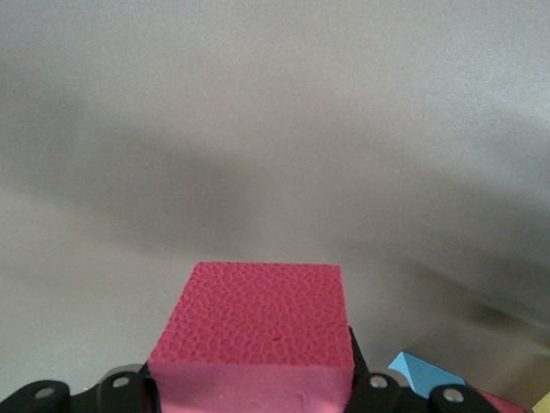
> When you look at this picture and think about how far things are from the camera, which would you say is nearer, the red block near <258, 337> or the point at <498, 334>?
Going with the red block near <258, 337>.
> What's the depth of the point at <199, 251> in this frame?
The depth is 283mm.
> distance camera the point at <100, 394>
Roughly 109mm from the viewpoint.
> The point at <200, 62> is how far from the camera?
234mm.
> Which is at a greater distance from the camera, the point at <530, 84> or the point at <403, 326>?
I think the point at <403, 326>.
